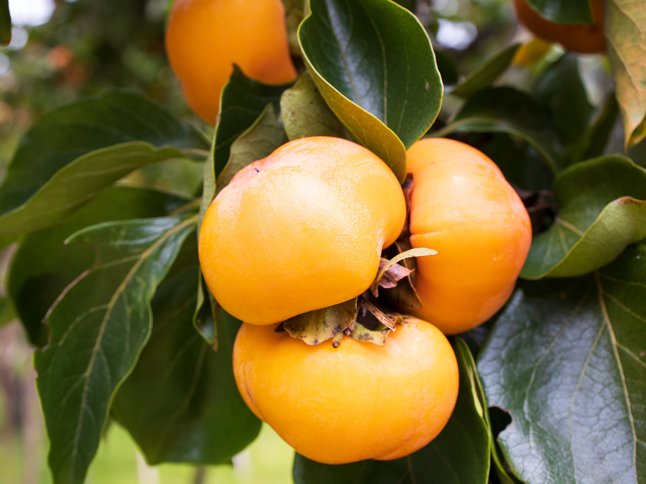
The physical length of the ripe persimmon at (349, 391) comes to roughly 7cm.
Of the ripe persimmon at (349, 391) and the glossy green leaf at (185, 382), the more distant from the viewpoint is the glossy green leaf.
Between the ripe persimmon at (349, 391) and the glossy green leaf at (185, 382), the distance is 12cm.
